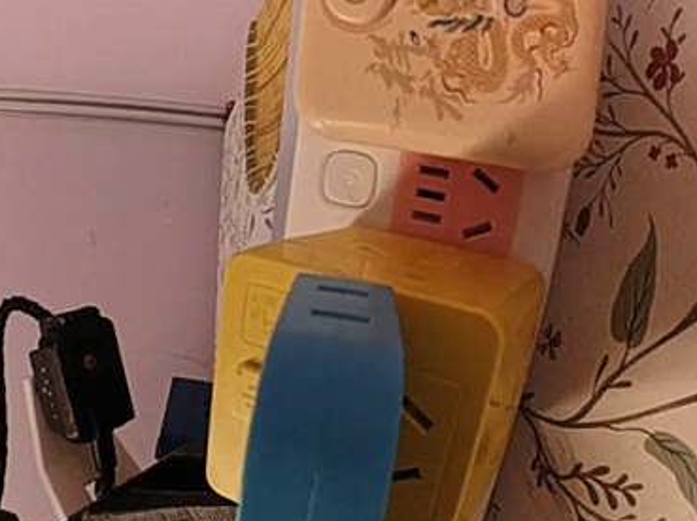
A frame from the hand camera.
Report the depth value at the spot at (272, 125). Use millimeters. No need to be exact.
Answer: 495
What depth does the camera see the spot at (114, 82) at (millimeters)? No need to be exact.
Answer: 835
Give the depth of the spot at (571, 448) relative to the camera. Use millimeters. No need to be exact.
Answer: 173
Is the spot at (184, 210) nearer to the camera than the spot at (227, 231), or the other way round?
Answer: spot at (227, 231)
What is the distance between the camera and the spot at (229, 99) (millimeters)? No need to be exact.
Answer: 891
